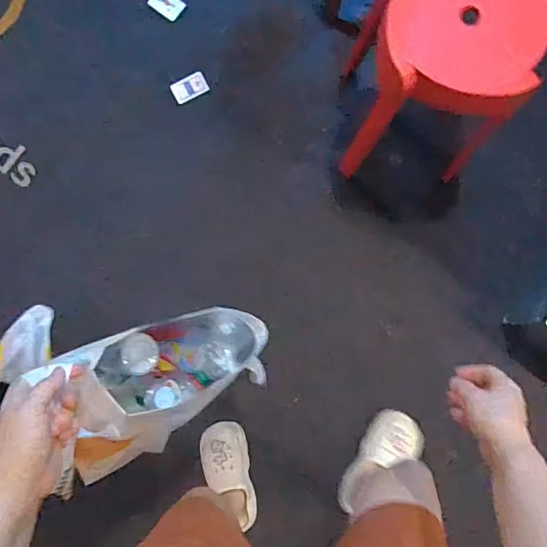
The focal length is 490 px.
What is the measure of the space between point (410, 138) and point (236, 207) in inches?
18.77

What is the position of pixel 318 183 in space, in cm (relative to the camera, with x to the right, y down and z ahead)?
(11.6, -23.3, 128.4)

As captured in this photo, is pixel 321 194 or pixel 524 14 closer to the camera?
pixel 524 14

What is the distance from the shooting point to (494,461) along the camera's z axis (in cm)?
47.0

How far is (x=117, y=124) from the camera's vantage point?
4.301 ft

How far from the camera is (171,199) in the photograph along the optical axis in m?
1.327

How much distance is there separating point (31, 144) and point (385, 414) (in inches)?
45.50

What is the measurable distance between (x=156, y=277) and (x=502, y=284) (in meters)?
0.905

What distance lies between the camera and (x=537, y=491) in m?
0.417

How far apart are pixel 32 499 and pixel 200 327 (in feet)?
1.490

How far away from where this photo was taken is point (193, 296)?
1.305m

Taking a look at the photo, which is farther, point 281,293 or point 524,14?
point 281,293

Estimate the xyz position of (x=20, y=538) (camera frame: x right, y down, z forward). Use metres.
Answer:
(-0.203, 0.213, 0.383)

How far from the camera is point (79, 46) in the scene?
1300 mm

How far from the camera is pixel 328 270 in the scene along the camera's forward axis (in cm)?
128.7

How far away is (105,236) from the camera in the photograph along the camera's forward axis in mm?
1307

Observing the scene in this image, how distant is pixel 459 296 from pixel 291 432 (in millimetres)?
563

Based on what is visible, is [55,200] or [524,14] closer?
[524,14]

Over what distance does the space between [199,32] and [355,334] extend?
0.897 m

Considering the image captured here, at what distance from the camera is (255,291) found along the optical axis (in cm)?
129.5

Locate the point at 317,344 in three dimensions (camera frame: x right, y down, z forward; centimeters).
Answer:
(11.4, 18.7, 127.8)
